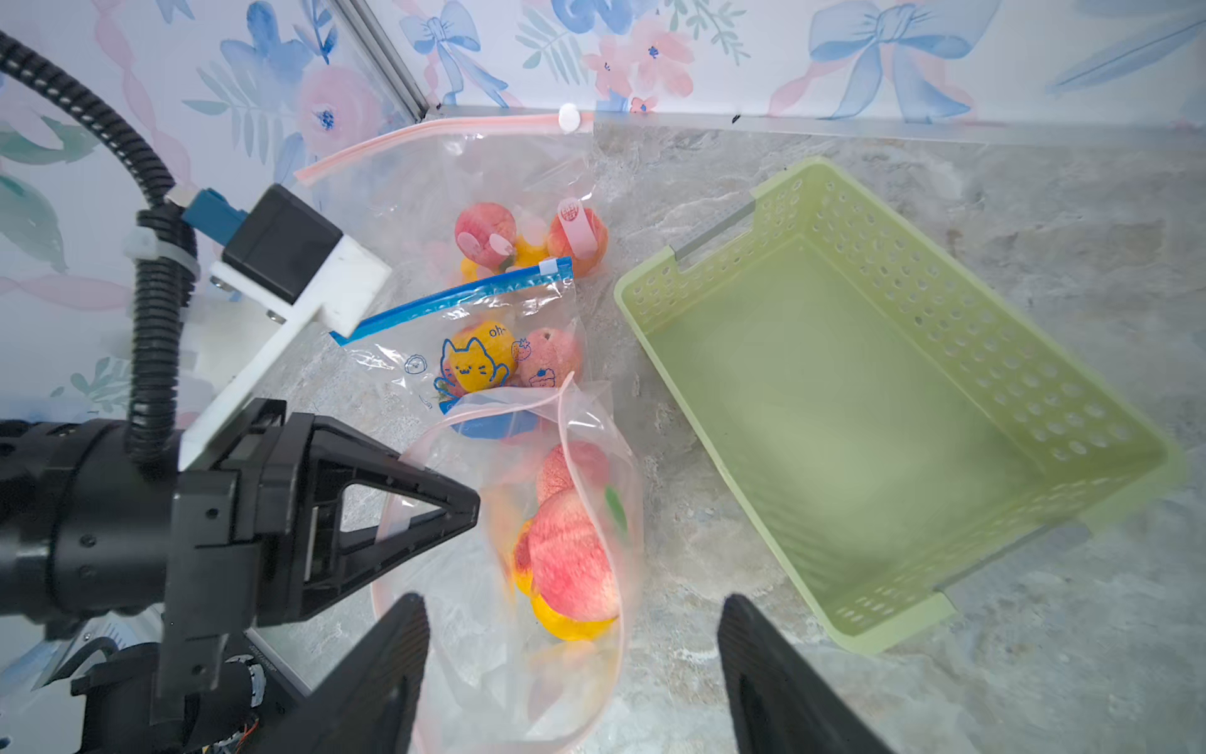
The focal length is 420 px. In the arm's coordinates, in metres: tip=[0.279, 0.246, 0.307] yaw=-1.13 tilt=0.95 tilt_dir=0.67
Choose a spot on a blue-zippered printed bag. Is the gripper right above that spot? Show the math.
Blue-zippered printed bag: at (456, 300)
Going straight down, the gripper lands at: (685, 604)
Error right in the picture: about -0.154 m
Error up in the picture: about 0.212 m
Picture right, in the arm's axes = (cos(yaw), sin(yaw)) = (cos(-1.13), sin(-1.13)) = (0.427, -0.904)
Picture up, in the arm's axes = (-sin(yaw), cos(yaw)) = (0.904, 0.427)
Move = error right * picture right + error up * picture up = -0.154 * (0.427, -0.904) + 0.212 * (0.904, 0.427) = (0.126, 0.230) m
New position = tip + move = (0.279, 0.246) + (0.126, 0.230) = (0.405, 0.476) m
Length of the move = sqrt(0.126^2 + 0.230^2) = 0.262 m
Lined up (within 0.02 m)? 0.262 >= 0.02, so no
